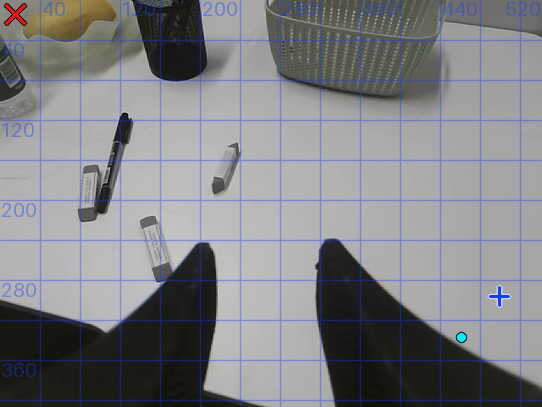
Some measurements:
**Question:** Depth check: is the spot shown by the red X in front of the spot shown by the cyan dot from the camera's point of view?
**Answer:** no

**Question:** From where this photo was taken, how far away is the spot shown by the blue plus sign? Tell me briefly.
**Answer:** Maybe 13.6 in.

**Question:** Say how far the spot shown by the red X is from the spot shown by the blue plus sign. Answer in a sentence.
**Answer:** The distance is about 24.8 in.

